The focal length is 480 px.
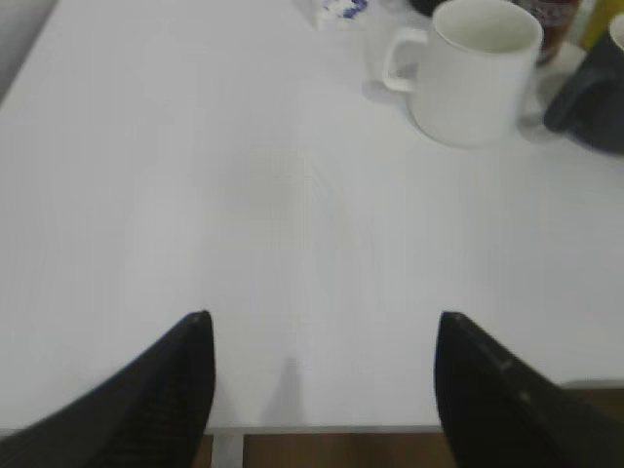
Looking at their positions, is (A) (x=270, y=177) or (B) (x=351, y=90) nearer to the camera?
(A) (x=270, y=177)

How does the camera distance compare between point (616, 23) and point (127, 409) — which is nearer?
point (127, 409)

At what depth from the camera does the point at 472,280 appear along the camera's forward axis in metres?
0.326

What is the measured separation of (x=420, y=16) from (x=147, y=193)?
35.4 cm

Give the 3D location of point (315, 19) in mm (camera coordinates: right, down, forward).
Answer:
(3, -211, 513)

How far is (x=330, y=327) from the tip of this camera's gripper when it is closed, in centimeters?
18.8

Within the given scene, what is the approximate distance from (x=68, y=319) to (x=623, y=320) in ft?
1.156

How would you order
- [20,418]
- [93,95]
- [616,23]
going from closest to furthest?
[20,418]
[616,23]
[93,95]

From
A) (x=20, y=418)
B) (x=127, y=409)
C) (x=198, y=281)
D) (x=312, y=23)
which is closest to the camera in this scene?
(x=127, y=409)

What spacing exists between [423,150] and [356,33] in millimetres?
180

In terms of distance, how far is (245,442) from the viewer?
26.5 cm

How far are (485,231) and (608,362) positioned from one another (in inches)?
4.35

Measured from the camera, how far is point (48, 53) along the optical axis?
48.1 cm

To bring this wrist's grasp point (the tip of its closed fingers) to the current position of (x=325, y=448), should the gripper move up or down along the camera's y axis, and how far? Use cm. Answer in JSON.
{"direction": "down", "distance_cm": 9.0}

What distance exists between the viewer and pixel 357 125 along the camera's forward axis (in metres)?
0.420

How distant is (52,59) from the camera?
47.4 centimetres

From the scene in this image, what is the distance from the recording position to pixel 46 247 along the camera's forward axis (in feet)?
1.116

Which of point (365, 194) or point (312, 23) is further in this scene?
point (312, 23)

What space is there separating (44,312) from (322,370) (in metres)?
0.181

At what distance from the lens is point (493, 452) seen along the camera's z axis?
3.33 inches

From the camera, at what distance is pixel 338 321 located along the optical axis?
30.7 cm

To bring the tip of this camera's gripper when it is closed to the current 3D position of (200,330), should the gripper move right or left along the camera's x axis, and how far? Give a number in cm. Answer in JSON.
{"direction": "left", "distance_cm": 2.7}

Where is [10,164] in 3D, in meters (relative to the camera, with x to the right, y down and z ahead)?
(-0.242, -0.043, 0.389)

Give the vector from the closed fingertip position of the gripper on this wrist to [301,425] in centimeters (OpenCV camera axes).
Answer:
(-0.8, 8.0, 14.9)

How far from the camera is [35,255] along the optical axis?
1.101ft

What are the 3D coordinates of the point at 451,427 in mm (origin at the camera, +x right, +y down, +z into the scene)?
(31, 46, 106)

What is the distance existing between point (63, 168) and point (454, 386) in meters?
0.372
